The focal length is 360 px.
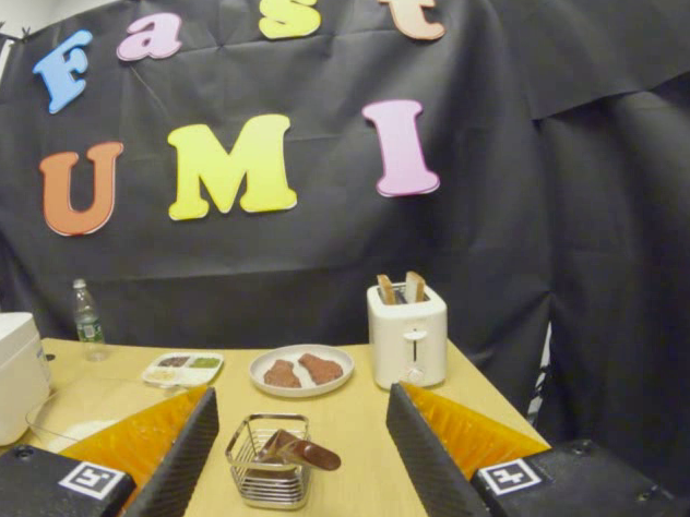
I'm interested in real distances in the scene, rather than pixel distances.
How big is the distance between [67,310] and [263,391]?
74.9 centimetres

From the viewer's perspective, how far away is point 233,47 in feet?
2.79

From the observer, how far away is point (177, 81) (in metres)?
0.84

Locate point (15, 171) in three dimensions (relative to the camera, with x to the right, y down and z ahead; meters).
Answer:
(-1.084, -0.337, 0.737)

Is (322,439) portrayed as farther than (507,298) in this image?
No

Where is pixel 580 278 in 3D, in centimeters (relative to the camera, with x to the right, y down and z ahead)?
(64.0, 6.2, 78.5)

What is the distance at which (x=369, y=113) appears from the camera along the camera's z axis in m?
0.88

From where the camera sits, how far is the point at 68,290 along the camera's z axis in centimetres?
81.6

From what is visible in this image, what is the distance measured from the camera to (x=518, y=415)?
1.414 ft

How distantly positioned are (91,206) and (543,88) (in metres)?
1.38

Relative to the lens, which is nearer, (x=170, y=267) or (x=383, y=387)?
(x=383, y=387)

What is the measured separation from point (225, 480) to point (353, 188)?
0.78 metres

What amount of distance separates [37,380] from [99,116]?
2.886ft

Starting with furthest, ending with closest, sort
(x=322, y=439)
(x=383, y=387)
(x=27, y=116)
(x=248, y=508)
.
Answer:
(x=27, y=116) > (x=383, y=387) > (x=322, y=439) > (x=248, y=508)

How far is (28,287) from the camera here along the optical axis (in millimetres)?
783

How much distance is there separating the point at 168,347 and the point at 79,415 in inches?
18.63

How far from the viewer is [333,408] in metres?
0.53

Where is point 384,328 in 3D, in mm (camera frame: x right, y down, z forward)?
(67, 130, 558)

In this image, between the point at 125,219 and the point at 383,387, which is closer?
the point at 383,387

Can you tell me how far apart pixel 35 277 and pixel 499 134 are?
150.7 cm

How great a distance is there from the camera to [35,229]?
0.78 meters

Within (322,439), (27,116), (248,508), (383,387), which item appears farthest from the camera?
(27,116)

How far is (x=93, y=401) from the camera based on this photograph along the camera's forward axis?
479 mm
